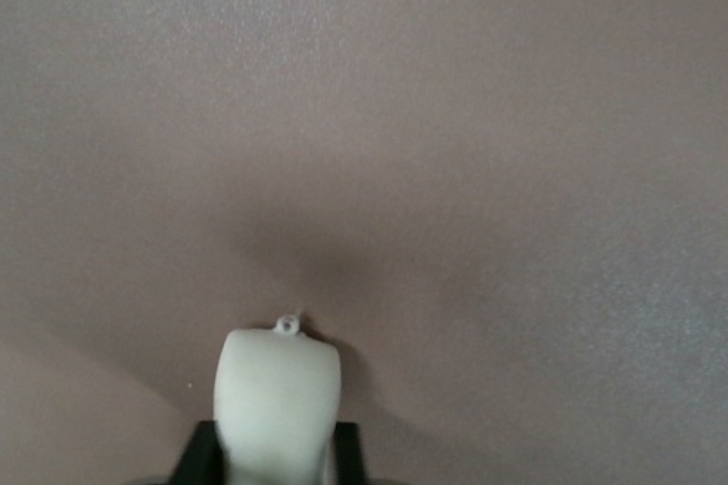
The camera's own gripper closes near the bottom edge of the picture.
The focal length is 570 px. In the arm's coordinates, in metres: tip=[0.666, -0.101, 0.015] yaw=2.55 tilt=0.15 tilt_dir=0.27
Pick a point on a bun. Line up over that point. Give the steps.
Bun: at (276, 444)
Going straight down, the gripper lands at: (275, 477)
Gap right in the image ≈ 0.003 m
Gap up in the image ≈ 0.017 m
Image right, in the arm's axes = (cos(yaw), sin(yaw)) = (cos(2.55), sin(2.55)) = (-0.830, 0.558)
Image up, in the arm's axes = (-sin(yaw), cos(yaw)) = (-0.558, -0.830)
Move = gap right * image right + gap up * image up = 0.003 * (-0.830, 0.558) + 0.017 * (-0.558, -0.830) = (-0.012, -0.012) m
Target = tip + move = (0.666, -0.101) + (-0.012, -0.012) = (0.654, -0.113) m
Distance to move = sqrt((-0.012)^2 + (-0.012)^2) = 0.017 m
Lined up before moving (within 0.02 m)? 0.017 < 0.02, so yes
